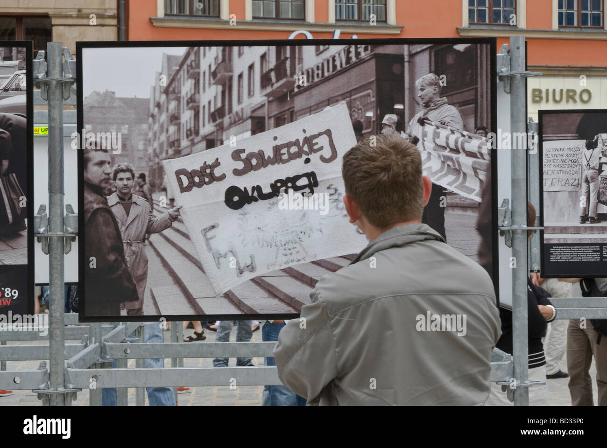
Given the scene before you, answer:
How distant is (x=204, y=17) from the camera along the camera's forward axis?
16375mm

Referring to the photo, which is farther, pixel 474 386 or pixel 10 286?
pixel 10 286

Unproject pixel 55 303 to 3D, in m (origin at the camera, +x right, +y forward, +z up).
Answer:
(-1.15, 3.32, -0.37)

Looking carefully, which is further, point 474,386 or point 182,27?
point 182,27

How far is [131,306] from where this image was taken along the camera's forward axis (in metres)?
3.31

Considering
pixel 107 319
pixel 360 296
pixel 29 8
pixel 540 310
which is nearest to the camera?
pixel 360 296

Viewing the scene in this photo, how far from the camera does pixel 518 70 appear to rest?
3.35 meters

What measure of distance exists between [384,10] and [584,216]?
13140 millimetres

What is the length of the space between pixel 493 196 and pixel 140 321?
1.74 metres

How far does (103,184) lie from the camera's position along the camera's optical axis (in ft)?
10.8

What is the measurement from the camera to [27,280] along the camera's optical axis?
131 inches

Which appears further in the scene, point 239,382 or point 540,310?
point 540,310

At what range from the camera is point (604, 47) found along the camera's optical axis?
17.6m

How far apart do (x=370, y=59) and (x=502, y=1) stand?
50.6ft

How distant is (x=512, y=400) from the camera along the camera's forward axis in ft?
11.1

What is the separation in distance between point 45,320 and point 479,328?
2809mm

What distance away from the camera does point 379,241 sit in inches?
74.5

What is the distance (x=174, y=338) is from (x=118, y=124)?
11.2 ft

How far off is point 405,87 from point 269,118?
0.65m

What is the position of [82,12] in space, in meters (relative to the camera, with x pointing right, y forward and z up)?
(-4.67, 15.18, 4.47)

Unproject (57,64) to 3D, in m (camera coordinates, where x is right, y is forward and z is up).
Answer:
(-1.13, 3.29, 0.73)

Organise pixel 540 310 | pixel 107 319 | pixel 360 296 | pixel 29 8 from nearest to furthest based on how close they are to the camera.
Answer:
pixel 360 296 → pixel 107 319 → pixel 540 310 → pixel 29 8

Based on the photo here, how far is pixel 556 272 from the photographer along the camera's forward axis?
468cm
